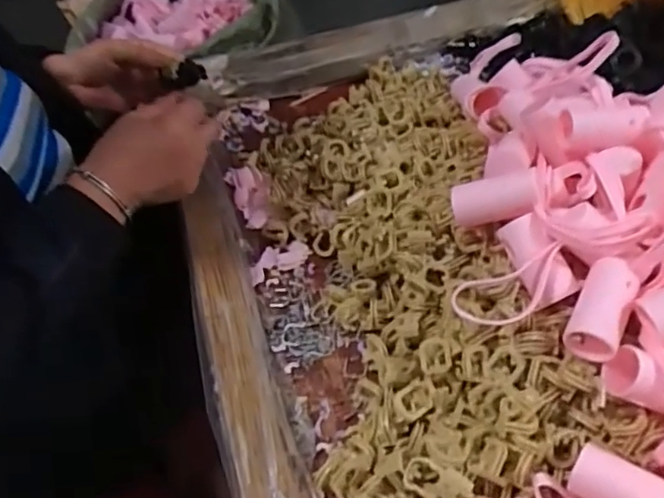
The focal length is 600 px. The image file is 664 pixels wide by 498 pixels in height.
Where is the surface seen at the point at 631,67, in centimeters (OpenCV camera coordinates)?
(28.3, -17.1, 55.1)

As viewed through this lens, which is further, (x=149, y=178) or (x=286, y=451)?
(x=149, y=178)

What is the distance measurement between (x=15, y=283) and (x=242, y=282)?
0.540 ft

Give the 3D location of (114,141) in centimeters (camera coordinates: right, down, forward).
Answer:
(-18.1, -9.0, 51.5)

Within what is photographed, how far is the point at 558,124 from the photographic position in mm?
454

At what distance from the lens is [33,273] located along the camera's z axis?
465 millimetres

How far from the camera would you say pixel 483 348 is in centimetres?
40.4

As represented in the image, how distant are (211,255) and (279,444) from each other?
0.178 m

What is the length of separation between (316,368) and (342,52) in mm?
390

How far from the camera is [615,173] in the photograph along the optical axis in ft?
1.367

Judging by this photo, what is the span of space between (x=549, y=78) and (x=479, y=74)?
3.23 inches

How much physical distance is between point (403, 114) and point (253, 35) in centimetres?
39.4

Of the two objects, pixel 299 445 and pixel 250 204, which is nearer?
pixel 299 445

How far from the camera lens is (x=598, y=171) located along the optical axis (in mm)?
424

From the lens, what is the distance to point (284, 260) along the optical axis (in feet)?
1.752

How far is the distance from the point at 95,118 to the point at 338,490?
1.641ft

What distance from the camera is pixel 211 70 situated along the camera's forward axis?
2.363ft

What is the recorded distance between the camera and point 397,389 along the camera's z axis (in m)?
0.423

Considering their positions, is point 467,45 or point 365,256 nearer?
point 365,256

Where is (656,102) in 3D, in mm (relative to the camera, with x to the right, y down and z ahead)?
(247, -111, 443)

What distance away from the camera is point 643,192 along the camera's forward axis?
1.368 feet

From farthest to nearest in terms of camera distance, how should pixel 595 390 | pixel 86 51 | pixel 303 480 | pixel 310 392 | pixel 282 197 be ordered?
pixel 86 51
pixel 282 197
pixel 310 392
pixel 303 480
pixel 595 390

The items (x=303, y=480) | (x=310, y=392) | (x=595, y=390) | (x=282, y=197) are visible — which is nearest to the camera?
(x=595, y=390)
